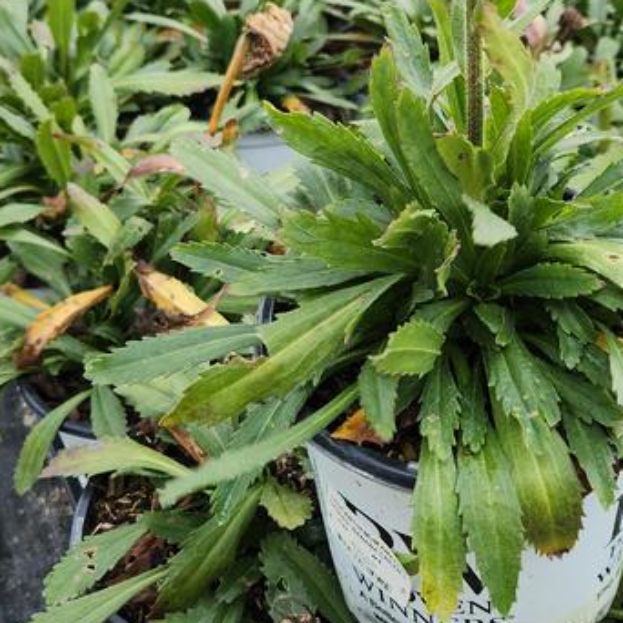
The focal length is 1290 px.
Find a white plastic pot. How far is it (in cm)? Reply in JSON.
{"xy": [472, 622], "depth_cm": 56.5}
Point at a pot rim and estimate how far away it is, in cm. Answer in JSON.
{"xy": [408, 469], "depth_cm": 51.3}
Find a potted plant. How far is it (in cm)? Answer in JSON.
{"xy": [469, 310], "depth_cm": 55.2}
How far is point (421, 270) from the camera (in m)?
0.546
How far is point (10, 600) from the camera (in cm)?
80.2
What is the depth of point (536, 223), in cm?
53.6
